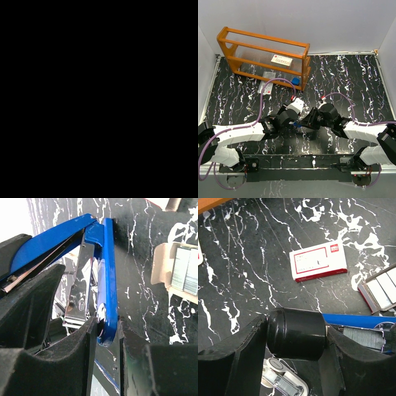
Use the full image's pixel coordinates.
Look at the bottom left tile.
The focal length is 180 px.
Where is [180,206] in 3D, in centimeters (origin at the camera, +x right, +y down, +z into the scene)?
(6.4, -7.1, 13.5)

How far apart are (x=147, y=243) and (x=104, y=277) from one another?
6.0cm

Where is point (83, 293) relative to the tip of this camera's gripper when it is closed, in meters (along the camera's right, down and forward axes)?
(-0.021, -0.022, 0.025)

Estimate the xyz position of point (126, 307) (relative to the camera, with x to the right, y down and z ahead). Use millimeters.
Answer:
(36, 14, 236)

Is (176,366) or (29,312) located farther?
(29,312)

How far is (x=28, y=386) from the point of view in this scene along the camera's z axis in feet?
0.142

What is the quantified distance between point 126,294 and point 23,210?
21.38 inches

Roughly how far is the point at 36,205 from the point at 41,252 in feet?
1.328

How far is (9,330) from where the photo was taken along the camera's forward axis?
14.8cm

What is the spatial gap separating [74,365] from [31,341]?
111 mm

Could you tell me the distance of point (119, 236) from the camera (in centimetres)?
21.2

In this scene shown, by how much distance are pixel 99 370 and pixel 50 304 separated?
26.5 cm

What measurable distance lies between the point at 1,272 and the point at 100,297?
0.252 ft

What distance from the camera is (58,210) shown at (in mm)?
357

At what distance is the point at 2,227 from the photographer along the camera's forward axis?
60.2cm

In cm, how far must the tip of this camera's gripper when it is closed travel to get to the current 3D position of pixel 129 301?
8.5

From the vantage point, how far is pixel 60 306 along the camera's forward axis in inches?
20.80

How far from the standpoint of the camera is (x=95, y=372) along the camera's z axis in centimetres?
41.4

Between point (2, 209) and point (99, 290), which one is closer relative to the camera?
point (99, 290)

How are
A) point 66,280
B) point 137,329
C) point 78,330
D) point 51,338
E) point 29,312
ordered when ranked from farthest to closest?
point 51,338
point 66,280
point 137,329
point 29,312
point 78,330

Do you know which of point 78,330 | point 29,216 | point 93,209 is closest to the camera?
point 78,330

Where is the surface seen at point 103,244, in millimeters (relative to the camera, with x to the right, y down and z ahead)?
(4, -54, 185)

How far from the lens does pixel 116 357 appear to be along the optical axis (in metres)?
0.303

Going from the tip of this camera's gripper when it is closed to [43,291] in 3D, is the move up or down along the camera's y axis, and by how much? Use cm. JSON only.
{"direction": "up", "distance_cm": 2.3}

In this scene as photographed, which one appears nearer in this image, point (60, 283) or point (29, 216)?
point (60, 283)

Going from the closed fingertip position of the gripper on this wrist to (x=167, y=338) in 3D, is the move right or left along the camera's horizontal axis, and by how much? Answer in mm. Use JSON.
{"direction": "right", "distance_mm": 66}

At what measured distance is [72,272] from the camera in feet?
1.235
